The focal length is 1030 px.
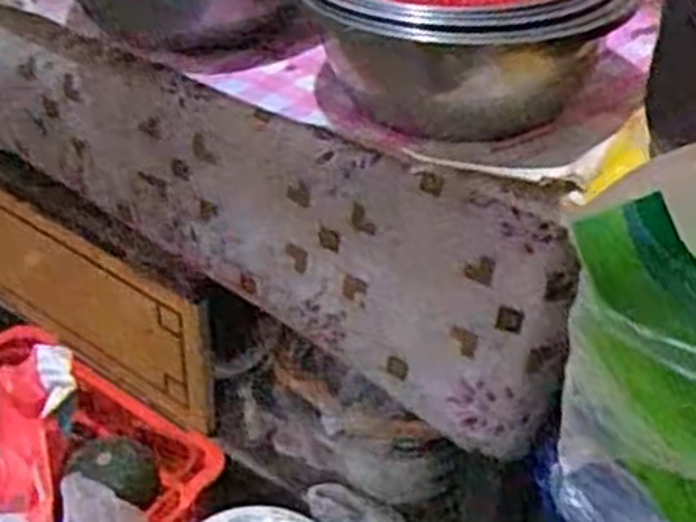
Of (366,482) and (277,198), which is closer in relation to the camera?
(277,198)

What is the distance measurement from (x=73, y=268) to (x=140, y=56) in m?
0.372

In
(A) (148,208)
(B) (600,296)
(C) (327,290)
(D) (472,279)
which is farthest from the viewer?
(A) (148,208)

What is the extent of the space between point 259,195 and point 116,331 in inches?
15.03

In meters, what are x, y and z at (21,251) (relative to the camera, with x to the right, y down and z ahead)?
(-0.381, -0.011, 1.192)

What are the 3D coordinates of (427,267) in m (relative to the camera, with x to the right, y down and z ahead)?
(0.056, 0.004, 0.721)

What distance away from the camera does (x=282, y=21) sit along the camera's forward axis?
0.763 meters

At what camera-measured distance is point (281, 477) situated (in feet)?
3.440

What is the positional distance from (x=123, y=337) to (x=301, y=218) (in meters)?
0.408

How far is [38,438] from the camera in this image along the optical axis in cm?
108.2

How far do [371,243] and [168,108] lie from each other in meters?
0.216

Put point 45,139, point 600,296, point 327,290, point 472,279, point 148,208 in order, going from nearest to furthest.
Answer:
point 600,296 → point 472,279 → point 327,290 → point 148,208 → point 45,139

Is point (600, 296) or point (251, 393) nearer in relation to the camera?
point (600, 296)

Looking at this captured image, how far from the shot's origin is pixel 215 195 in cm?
84.6

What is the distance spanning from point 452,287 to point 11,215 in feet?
2.125

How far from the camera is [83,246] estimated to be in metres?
1.093

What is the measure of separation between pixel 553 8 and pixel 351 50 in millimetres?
149

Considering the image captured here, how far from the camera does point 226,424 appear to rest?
3.449 ft

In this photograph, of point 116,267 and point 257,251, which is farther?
point 116,267

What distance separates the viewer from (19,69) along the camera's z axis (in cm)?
93.8

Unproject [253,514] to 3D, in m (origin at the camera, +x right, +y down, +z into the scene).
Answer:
(-0.084, 0.226, 0.913)

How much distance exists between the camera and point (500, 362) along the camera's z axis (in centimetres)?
71.5

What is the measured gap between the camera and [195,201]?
0.867 metres
